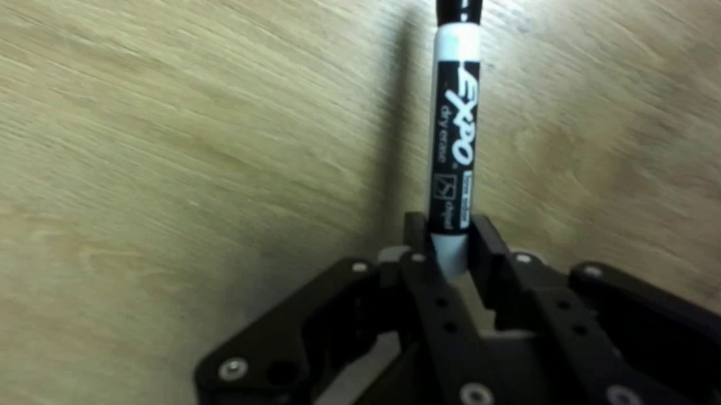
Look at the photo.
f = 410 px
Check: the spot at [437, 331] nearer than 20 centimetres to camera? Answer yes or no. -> yes
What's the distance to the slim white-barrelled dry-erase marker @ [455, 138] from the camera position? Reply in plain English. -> 15.3 centimetres from the camera.
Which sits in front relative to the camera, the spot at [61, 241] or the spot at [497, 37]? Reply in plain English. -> The spot at [497, 37] is nearer.
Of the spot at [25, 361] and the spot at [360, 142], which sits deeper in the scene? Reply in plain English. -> Looks like the spot at [25, 361].
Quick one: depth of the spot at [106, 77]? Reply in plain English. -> The camera is 21.6 centimetres from the spot at [106, 77].
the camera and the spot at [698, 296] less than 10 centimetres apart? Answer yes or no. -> no
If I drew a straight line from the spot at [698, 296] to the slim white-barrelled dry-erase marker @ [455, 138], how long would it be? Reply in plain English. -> roughly 20.6 centimetres
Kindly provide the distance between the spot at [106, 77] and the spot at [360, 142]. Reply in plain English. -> Looks like 13.6 centimetres.
